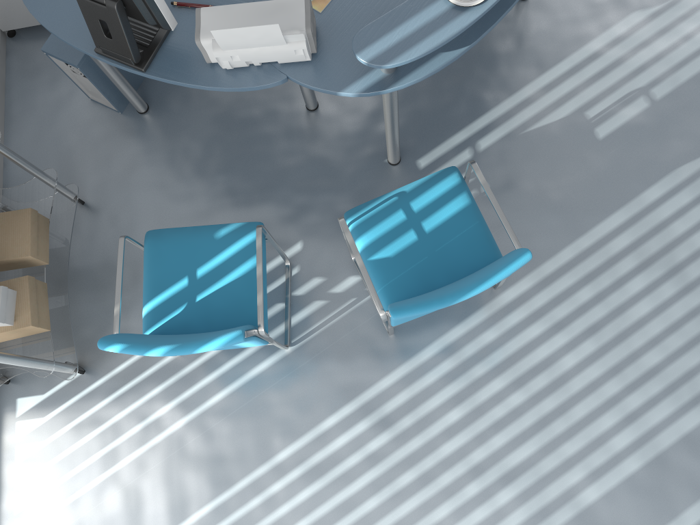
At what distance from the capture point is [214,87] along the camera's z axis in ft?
6.92

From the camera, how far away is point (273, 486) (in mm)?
2478

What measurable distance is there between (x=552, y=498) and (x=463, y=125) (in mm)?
1638

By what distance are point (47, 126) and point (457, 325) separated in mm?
2221

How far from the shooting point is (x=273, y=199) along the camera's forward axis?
2801mm

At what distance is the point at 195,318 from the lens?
7.49 feet

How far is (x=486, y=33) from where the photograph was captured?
2072 millimetres

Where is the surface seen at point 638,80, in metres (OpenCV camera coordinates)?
(1.32, -0.84, 2.78)

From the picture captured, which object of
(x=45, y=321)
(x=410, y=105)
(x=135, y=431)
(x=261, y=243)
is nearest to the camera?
(x=261, y=243)

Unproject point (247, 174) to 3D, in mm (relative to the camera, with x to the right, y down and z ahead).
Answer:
(-483, -412, 2846)

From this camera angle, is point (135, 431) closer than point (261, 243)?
No

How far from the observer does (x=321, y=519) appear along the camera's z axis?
7.97 feet

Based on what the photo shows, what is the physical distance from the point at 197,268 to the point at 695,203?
2108 mm

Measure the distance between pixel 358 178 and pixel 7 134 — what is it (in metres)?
1.78

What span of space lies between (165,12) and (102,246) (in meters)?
1.24

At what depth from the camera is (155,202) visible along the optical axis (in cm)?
285

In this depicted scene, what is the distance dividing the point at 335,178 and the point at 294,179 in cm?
19

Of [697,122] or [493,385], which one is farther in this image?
[697,122]

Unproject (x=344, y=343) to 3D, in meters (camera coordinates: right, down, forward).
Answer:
(-0.02, 0.35, 2.60)

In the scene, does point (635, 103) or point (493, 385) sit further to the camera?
point (635, 103)

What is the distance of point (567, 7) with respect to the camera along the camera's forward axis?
2909 millimetres

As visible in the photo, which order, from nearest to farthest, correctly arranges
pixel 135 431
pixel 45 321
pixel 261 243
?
1. pixel 261 243
2. pixel 45 321
3. pixel 135 431

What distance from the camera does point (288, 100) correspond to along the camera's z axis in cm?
292
